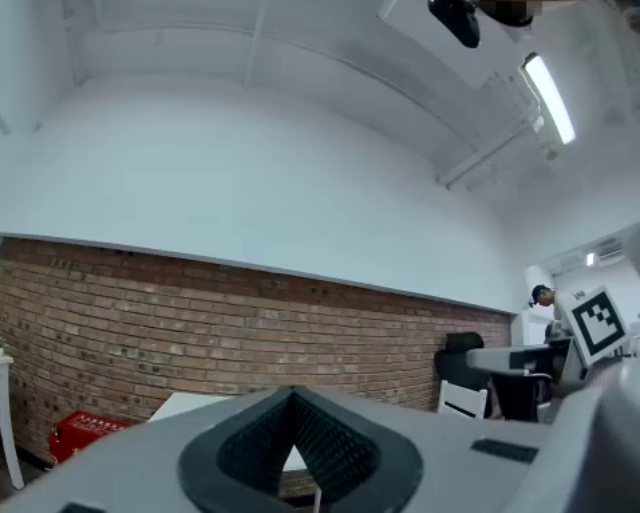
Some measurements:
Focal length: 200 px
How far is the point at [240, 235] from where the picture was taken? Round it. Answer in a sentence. The point at [240, 235] is at a depth of 98 centimetres.
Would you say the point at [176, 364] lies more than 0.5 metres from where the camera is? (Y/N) Y
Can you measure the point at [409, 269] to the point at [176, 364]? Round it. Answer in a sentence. The 3D distance between the point at [409, 269] and the point at [176, 364] comes to 155 centimetres.
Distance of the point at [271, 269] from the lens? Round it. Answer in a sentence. The distance from the camera to the point at [271, 269] is 101 centimetres.
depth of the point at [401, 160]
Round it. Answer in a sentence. The point at [401, 160] appears at a camera distance of 197 centimetres.
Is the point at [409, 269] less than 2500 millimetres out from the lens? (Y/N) Y
